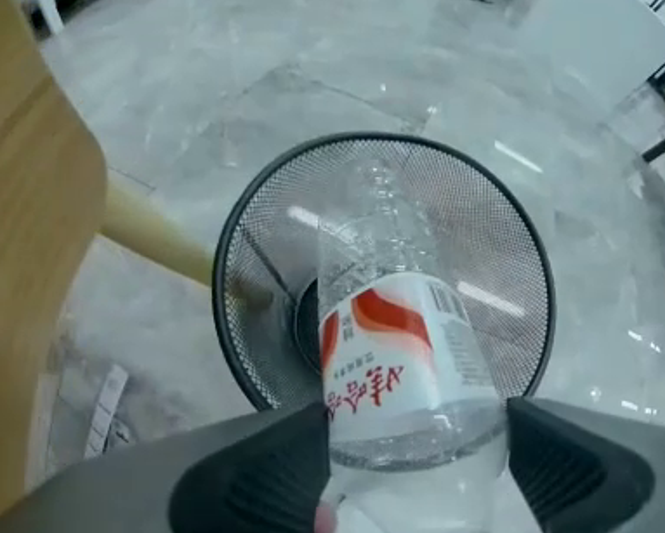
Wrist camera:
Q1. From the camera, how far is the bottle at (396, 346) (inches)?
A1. 2.9

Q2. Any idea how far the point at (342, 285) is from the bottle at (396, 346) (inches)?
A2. 1.4

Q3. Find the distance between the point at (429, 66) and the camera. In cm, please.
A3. 63.5

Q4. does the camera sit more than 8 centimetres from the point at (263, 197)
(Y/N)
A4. Y

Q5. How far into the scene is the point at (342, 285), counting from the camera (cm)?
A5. 10.0

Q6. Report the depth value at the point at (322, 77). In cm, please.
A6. 57.7

